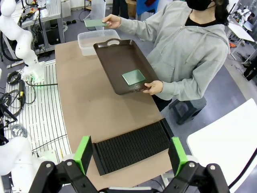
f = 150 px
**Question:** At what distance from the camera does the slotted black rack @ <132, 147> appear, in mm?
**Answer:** 770 millimeters

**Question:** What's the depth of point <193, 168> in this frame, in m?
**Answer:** 0.088 meters

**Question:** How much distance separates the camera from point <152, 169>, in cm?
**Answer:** 73.6 centimeters

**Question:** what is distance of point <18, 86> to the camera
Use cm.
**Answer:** 96.7 centimeters

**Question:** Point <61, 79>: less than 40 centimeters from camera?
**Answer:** Nope

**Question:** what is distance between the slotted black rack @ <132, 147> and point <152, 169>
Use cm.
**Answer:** 17.3 centimeters

